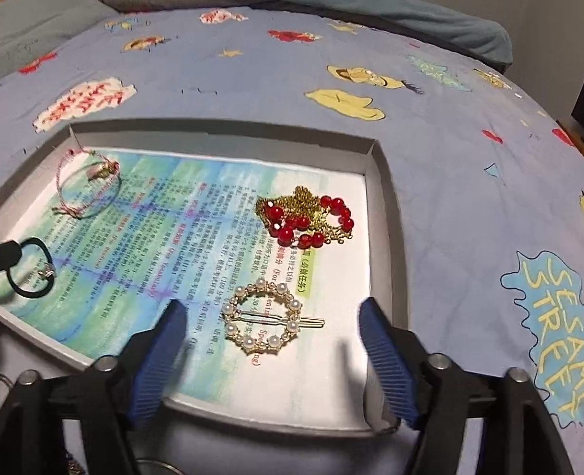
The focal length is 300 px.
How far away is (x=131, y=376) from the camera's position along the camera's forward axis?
0.07 metres

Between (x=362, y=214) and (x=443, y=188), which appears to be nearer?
(x=362, y=214)

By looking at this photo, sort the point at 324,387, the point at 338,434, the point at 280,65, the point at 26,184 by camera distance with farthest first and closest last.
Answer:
the point at 280,65, the point at 26,184, the point at 324,387, the point at 338,434

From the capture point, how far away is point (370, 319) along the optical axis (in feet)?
0.35

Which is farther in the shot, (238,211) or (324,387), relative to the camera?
(238,211)

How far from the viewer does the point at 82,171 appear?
0.22 m

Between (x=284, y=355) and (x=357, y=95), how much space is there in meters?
0.34

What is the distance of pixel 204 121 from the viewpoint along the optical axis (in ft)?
0.70

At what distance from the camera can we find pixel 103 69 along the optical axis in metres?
0.39

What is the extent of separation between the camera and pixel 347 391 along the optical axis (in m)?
0.13

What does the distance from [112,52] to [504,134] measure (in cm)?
77.5

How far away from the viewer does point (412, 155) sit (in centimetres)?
26.9

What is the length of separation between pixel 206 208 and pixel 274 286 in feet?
0.25

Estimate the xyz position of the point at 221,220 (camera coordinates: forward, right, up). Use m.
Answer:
(0.190, -0.046, 0.011)

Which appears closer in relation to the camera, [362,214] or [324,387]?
[324,387]

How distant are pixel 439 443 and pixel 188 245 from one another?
0.17 m

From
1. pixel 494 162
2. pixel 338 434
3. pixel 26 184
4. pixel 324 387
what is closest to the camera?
pixel 338 434

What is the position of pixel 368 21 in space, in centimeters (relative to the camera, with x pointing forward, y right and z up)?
(79.6, 28.0, 73.9)

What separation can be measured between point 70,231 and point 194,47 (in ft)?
1.57

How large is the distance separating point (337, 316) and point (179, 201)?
133mm

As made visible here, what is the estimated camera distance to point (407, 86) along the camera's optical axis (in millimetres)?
414

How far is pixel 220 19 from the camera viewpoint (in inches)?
25.85

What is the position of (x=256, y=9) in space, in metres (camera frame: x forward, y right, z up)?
(0.803, -0.110, 0.799)
